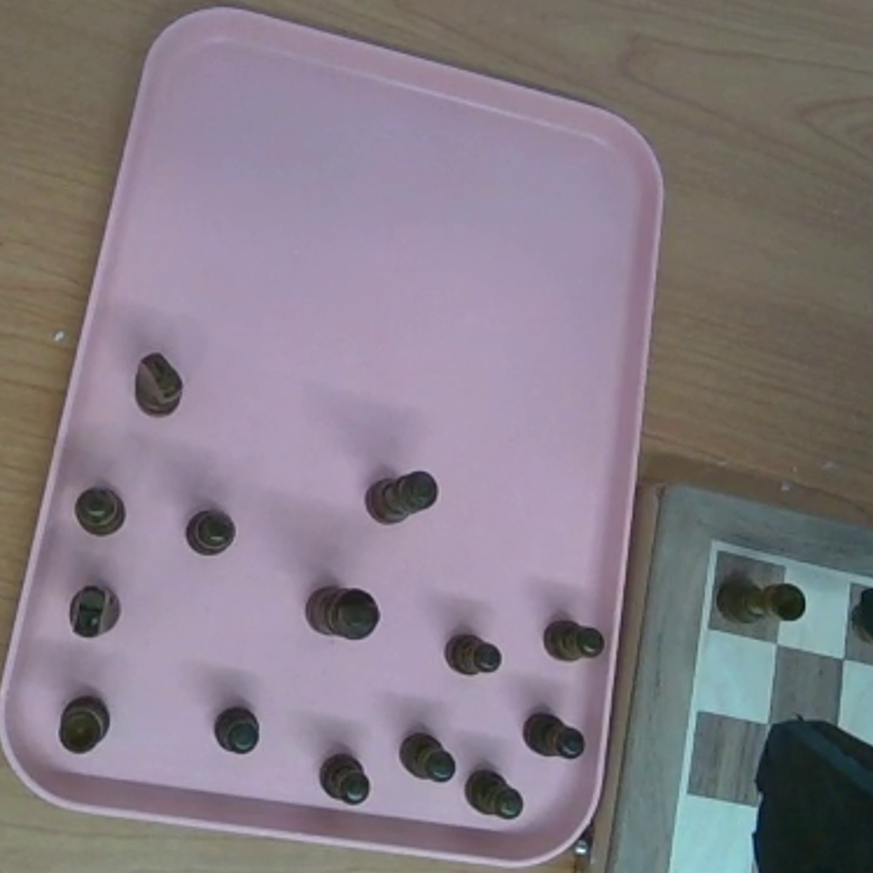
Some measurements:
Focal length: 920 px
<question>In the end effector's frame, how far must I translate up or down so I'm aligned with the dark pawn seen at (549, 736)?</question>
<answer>166 millimeters down</answer>
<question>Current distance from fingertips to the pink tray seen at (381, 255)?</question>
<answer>297 millimeters</answer>
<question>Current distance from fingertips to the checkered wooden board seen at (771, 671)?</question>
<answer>308 millimeters</answer>
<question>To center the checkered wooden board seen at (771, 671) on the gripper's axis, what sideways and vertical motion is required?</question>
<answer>167 millimeters right, 153 millimeters down</answer>
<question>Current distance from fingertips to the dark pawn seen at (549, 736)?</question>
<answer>263 millimeters</answer>
